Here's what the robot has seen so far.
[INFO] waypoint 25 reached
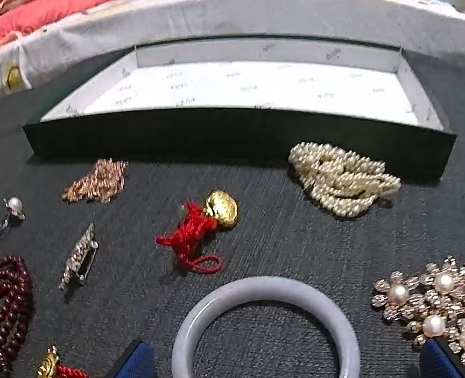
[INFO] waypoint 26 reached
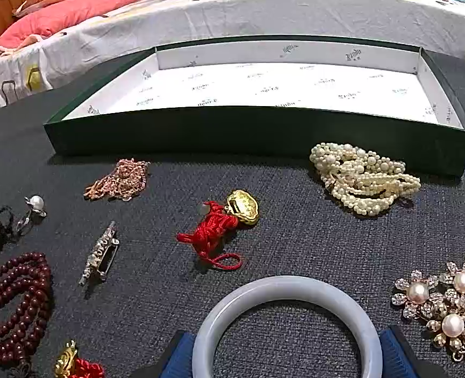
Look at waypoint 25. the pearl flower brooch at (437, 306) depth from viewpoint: 0.106 m
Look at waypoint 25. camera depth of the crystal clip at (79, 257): 0.149 m
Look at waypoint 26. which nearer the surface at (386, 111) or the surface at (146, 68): the surface at (386, 111)
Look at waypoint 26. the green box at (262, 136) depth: 0.202 m
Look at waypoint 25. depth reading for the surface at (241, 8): 0.544 m
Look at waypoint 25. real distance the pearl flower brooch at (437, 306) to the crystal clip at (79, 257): 0.164 m
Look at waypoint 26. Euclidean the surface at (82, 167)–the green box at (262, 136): 0.148 m
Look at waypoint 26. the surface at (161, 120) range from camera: 0.215 m
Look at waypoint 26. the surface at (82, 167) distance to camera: 0.249 m
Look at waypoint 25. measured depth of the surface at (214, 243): 0.158 m
